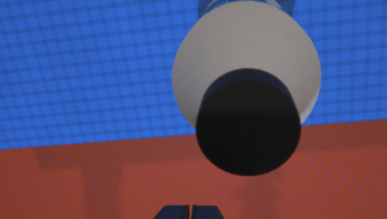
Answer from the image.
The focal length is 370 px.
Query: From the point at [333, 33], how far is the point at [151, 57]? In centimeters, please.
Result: approx. 12.3 centimeters
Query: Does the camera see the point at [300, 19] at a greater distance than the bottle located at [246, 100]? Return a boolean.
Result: true
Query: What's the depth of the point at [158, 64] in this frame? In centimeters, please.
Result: approx. 26.1 centimeters
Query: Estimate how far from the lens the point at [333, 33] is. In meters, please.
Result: approx. 0.239 meters
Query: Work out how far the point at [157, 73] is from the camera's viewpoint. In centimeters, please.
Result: approx. 26.3 centimeters
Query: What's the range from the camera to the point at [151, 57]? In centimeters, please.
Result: approx. 25.9 centimeters
